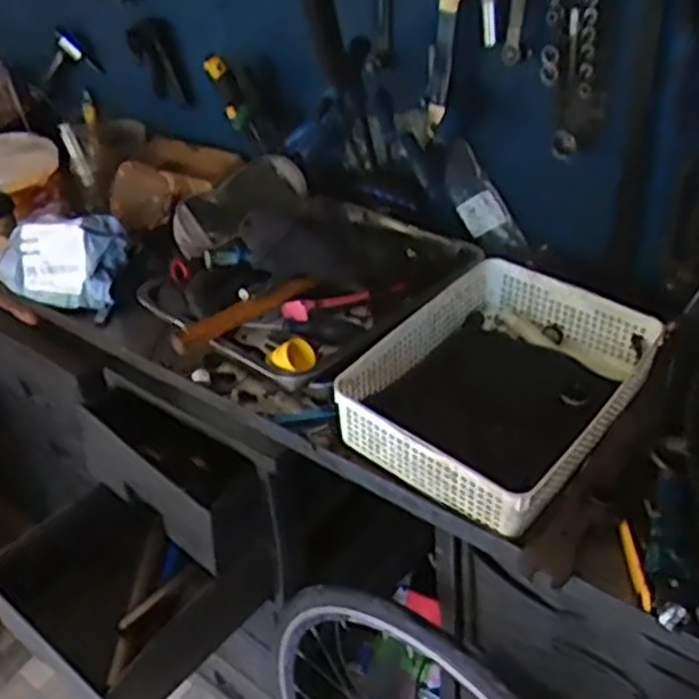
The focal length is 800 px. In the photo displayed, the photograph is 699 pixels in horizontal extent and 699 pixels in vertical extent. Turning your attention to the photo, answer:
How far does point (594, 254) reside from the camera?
1.06 metres

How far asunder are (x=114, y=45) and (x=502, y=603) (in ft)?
3.66

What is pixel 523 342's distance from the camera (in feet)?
3.38

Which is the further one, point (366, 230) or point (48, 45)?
point (48, 45)

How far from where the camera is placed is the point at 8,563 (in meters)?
1.15

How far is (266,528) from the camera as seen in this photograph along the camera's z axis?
119.0 centimetres

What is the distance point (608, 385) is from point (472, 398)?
0.524 ft

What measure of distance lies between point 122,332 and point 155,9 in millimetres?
552

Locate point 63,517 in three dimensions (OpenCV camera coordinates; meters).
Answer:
(-0.422, 0.247, 1.185)

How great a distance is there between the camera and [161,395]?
115.1 centimetres

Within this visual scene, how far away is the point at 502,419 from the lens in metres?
0.91

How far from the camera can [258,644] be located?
137.8 centimetres

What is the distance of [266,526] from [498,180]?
1.953 feet

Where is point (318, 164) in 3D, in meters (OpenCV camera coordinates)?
(-0.046, -0.277, 1.196)

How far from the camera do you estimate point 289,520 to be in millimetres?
1152

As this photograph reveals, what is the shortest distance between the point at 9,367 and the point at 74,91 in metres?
0.54

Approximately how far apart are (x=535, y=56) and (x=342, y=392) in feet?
1.53

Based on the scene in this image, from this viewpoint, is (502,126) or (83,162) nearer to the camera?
(502,126)

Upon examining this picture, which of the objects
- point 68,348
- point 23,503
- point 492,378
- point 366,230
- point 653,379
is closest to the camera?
point 653,379

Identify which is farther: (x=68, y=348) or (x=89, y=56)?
(x=89, y=56)

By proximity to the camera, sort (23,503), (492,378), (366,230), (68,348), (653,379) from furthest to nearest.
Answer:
(23,503) > (68,348) > (366,230) > (492,378) > (653,379)

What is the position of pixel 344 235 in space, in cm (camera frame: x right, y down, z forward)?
(-0.6, -15.0, 105.4)

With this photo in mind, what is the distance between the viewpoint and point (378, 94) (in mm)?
1067
